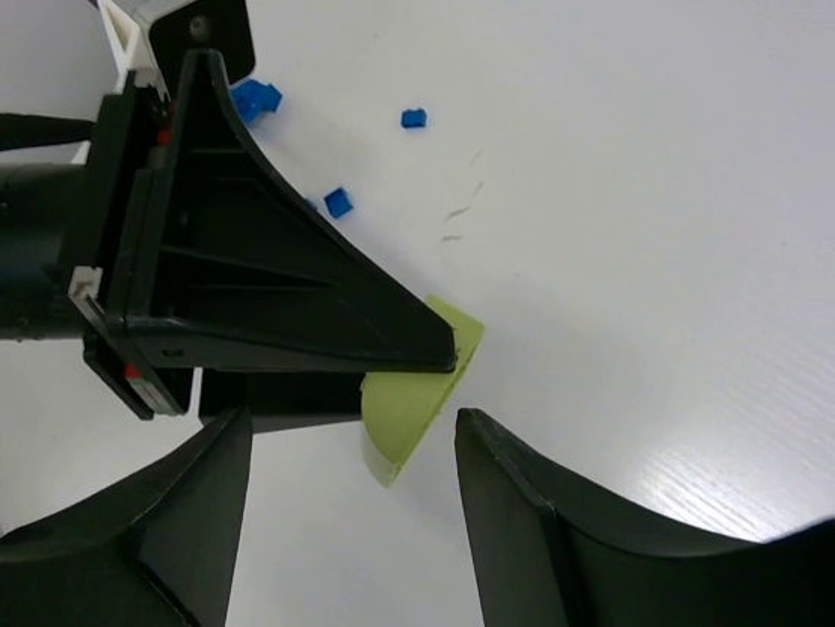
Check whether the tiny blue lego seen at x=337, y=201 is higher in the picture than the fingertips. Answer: yes
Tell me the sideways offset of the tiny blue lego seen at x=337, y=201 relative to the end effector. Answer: left by 0.5 inches
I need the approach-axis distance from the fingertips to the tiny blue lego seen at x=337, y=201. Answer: 10.5 inches
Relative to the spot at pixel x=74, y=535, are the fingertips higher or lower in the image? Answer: higher
